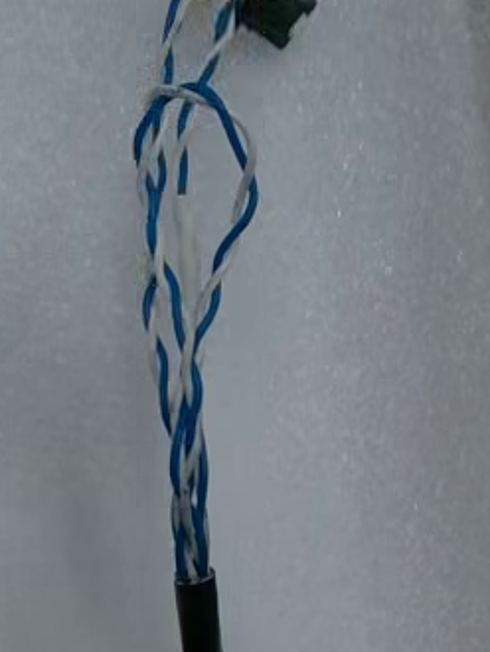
[request] In this picture, how far from the camera is the surface at (0, 376) (inches)?
[reply] 5.0 inches
[request] From the surface at (372, 463), how far is the surface at (366, 93) (inches)?
[reply] 2.4 inches
[request] distance from camera to the surface at (366, 93) (inches)?
[reply] 5.0 inches
